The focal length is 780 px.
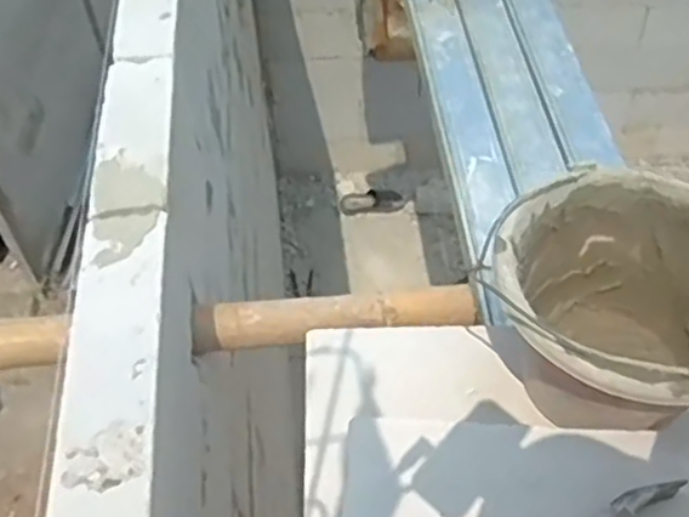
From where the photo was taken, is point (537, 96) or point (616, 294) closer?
point (616, 294)

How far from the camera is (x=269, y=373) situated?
139.0 centimetres

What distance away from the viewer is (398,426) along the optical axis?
62.2 centimetres

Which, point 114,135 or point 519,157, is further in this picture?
point 519,157

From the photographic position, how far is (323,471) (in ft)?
2.22

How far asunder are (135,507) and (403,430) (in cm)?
21.1

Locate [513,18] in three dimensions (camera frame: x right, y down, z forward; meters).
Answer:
(0.293, -0.415, 1.337)

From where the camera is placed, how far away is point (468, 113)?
1.15 metres

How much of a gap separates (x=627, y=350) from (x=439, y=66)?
632 millimetres

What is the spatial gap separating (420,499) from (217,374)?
2.611 feet

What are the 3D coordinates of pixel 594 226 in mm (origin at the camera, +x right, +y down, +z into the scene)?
(243, -32, 733)

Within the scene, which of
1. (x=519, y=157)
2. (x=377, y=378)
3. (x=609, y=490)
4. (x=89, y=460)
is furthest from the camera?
(x=519, y=157)

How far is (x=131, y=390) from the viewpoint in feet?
2.25

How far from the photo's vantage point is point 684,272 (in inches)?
28.26

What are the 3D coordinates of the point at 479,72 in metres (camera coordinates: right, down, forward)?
(0.214, -0.295, 1.225)

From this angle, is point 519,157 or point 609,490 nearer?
point 609,490

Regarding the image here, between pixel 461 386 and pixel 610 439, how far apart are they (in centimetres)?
17.2

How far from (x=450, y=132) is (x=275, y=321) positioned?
38.8 centimetres

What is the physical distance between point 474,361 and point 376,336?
0.10 m

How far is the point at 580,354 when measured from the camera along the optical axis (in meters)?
0.55

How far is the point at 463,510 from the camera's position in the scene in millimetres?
567

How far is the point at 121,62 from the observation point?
3.342ft

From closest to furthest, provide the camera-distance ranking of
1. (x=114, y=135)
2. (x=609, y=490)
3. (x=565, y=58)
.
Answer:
(x=609, y=490), (x=114, y=135), (x=565, y=58)
